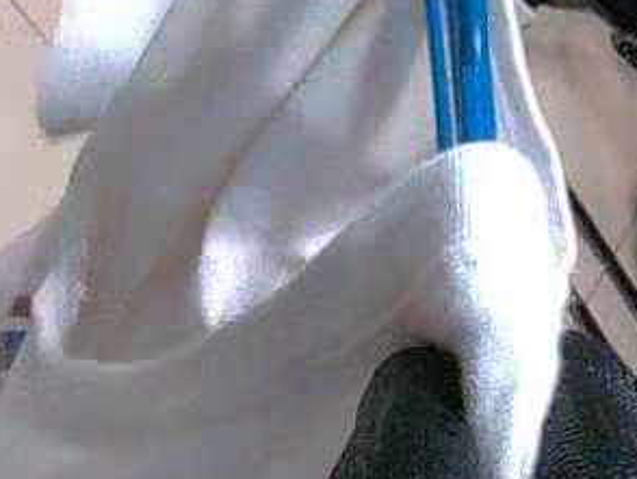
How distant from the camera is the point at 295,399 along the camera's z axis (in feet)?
0.385

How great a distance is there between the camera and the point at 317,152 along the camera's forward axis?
164 mm

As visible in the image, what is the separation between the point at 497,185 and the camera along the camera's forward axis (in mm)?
81

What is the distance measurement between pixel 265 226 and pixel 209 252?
0.080ft

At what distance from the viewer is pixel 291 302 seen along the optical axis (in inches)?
4.39

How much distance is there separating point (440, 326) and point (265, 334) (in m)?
0.045

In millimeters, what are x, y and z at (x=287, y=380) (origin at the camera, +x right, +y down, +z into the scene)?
(-4, 19, 118)

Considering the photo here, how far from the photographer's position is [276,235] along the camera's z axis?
17.1 cm

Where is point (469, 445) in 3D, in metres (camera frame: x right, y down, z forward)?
(0.012, 0.017, 0.068)

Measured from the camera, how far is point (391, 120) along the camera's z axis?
0.147 m

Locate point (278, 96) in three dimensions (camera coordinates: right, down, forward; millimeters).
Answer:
(-7, -27, 169)

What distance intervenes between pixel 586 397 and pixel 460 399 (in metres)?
0.011

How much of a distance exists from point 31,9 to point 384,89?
3.049ft

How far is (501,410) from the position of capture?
0.070m

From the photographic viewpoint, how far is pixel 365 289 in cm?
9.6

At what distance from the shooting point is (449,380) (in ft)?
0.245
